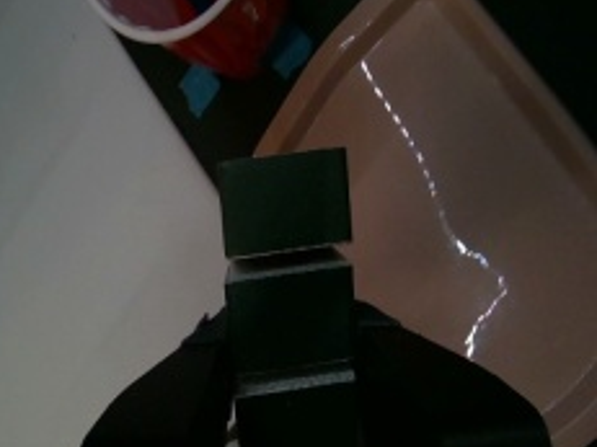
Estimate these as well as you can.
the sushi roll seen at [285, 215] distance from viewpoint: 119 millimetres
the pink tray seen at [450, 127] distance from viewpoint: 244 millimetres
length of the sushi roll seen at [285, 215]: 36 millimetres
the sushi roll seen at [285, 215] to the pink tray seen at [450, 127] straight line: 172 millimetres
